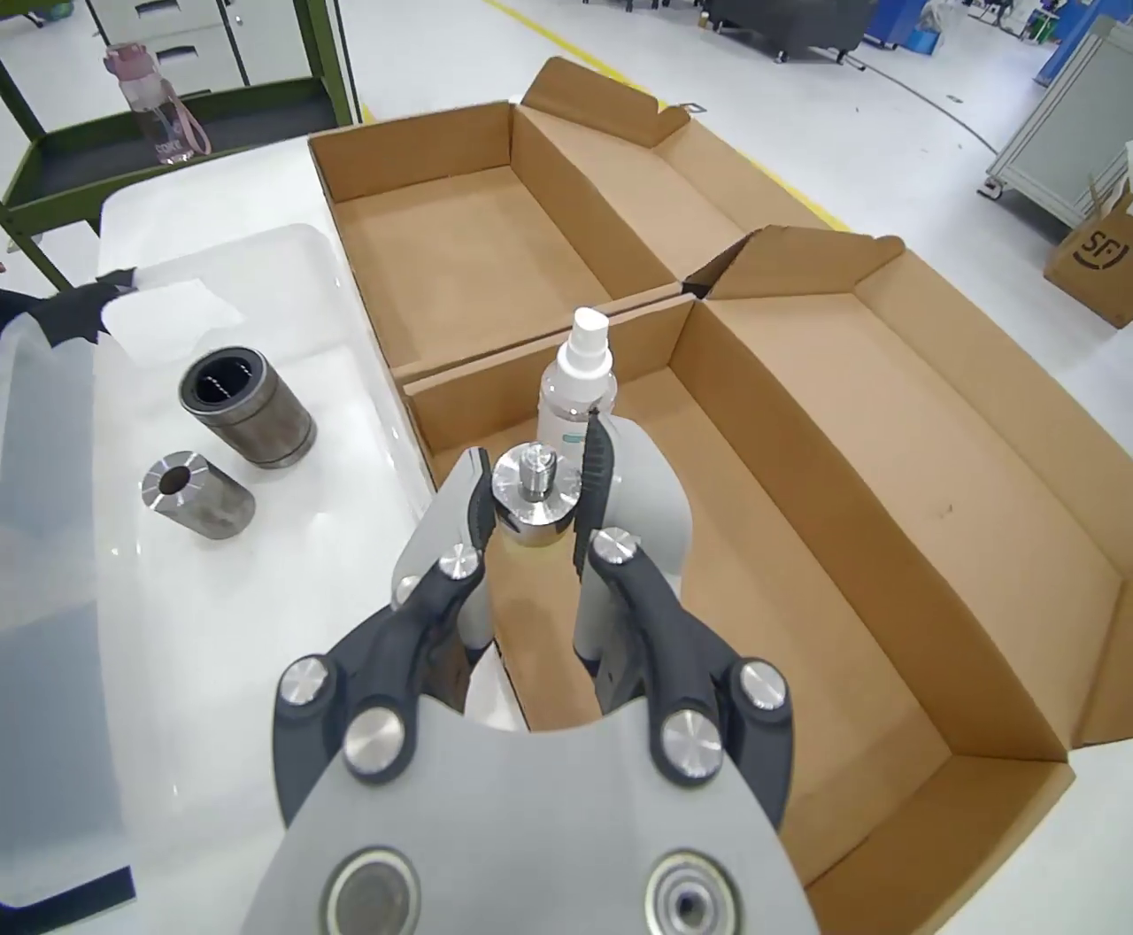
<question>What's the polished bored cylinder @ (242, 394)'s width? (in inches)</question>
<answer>1.9</answer>
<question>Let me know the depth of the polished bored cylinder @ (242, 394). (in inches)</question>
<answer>9.3</answer>
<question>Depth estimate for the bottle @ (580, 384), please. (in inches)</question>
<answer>7.7</answer>
